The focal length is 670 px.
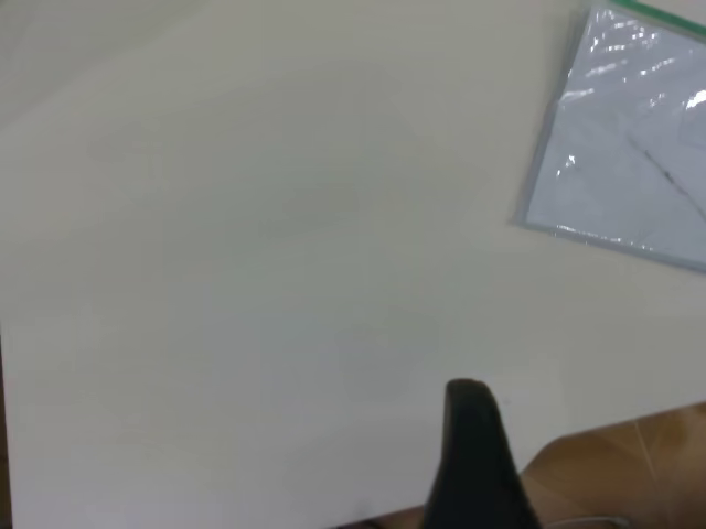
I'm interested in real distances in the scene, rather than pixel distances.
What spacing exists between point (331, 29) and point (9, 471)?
1.640 ft

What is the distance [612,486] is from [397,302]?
0.82 metres

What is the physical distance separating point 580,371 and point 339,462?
21.0 cm

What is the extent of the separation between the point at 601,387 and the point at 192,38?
510mm

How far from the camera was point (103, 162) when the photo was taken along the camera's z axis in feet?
2.15

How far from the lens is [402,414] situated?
0.56 metres

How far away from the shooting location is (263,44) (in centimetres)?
67.8

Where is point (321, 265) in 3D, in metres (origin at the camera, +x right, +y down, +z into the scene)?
(-0.035, -0.007, 0.603)

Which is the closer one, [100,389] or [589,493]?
[100,389]

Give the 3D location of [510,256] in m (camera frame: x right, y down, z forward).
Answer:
(0.130, -0.014, 0.589)

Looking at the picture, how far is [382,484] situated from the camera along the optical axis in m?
0.54

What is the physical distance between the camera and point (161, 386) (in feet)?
1.91

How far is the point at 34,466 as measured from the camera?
0.57m

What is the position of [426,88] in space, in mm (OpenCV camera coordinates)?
(63, -176, 647)

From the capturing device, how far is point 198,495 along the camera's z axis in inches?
21.77

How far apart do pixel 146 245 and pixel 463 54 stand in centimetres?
35.1

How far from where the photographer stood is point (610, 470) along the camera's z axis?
1235 millimetres

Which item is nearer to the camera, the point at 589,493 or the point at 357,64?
the point at 357,64

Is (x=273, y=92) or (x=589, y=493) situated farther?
(x=589, y=493)

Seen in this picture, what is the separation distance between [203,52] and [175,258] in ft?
0.71

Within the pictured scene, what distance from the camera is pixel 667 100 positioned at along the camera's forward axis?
2.004 ft
